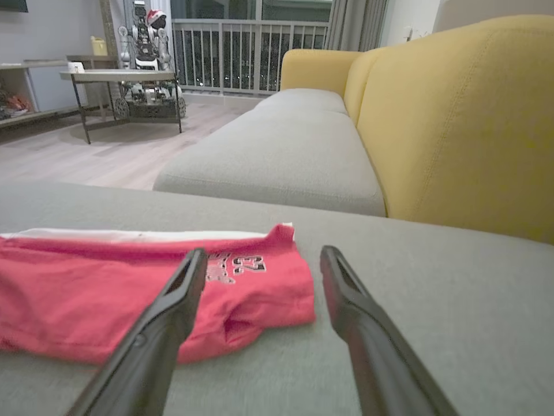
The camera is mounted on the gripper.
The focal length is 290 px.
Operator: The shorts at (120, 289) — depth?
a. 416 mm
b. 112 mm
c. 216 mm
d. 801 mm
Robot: c. 216 mm
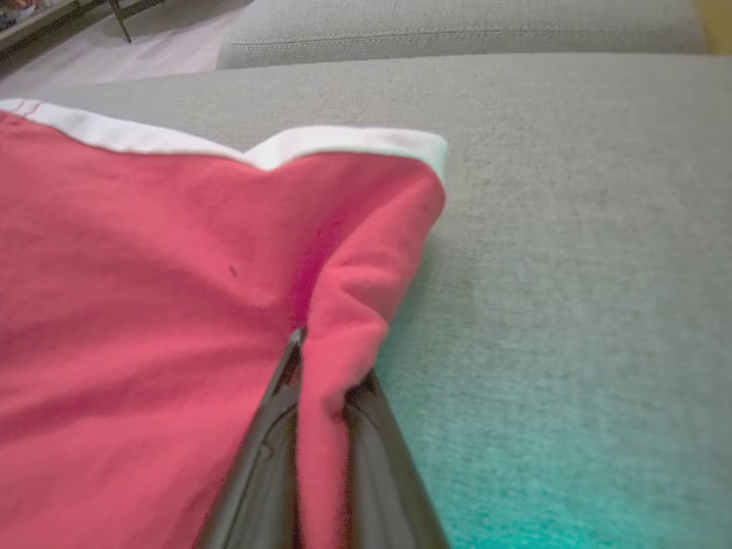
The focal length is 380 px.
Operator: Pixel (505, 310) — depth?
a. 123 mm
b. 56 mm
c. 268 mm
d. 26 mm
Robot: a. 123 mm
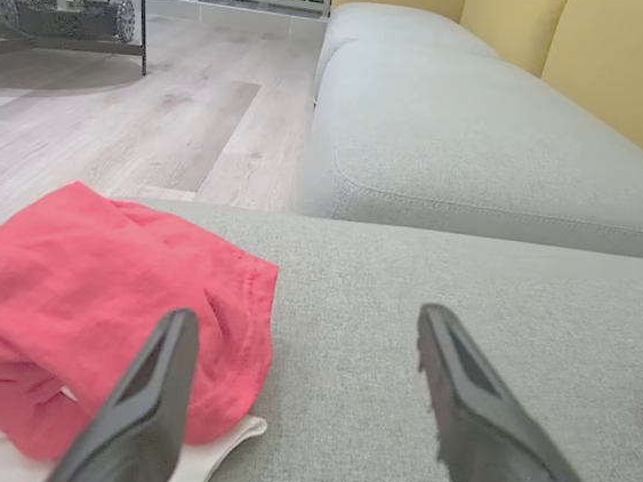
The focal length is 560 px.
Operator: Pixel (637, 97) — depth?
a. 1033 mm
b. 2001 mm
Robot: a. 1033 mm
